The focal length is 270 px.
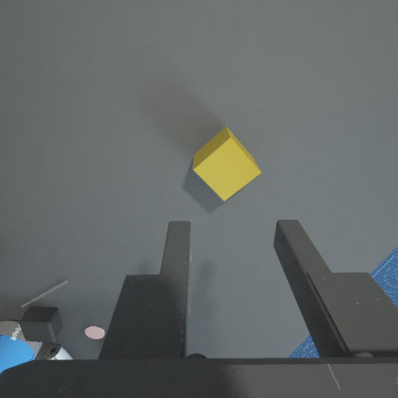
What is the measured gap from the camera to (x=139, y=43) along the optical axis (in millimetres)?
196

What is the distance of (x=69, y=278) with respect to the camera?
0.994 ft

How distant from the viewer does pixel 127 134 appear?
22.7 cm

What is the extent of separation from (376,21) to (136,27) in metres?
0.171

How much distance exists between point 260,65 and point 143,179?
135mm

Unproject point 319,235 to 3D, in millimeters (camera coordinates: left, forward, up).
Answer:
(-124, 275, -38)

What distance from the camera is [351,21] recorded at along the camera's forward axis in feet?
0.621

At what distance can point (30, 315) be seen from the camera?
31.0cm

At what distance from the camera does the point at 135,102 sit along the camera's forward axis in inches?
8.45

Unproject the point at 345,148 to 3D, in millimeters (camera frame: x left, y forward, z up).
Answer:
(-126, 232, 44)

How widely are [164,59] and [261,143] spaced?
10.2 centimetres

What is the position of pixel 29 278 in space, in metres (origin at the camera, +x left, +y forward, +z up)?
(0.194, 0.303, -0.091)

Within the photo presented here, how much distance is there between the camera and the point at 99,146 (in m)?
0.231

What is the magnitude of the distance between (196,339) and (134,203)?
21.3 cm

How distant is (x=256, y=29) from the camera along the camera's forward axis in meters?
0.192

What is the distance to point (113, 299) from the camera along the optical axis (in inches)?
12.55

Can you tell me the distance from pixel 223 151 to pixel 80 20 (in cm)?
13.8
